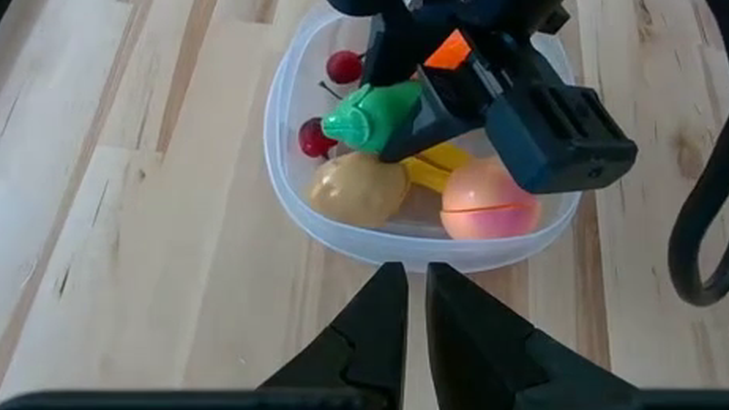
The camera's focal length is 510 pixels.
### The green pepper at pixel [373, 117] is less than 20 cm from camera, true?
Nope.

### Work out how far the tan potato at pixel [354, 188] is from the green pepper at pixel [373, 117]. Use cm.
As the crow flies, the tan potato at pixel [354, 188] to the green pepper at pixel [373, 117] is 3.9 cm.

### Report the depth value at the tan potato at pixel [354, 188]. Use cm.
The photo places the tan potato at pixel [354, 188] at a depth of 26.8 cm.

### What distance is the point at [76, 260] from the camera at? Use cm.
The scene depth at the point at [76, 260] is 28.8 cm.

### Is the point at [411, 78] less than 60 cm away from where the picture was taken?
Yep.

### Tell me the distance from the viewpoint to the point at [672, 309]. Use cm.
The point at [672, 309] lies at roughly 28.8 cm from the camera.

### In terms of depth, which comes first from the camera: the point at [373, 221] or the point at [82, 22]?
Of the point at [373, 221] and the point at [82, 22], nearest the camera position is the point at [373, 221].

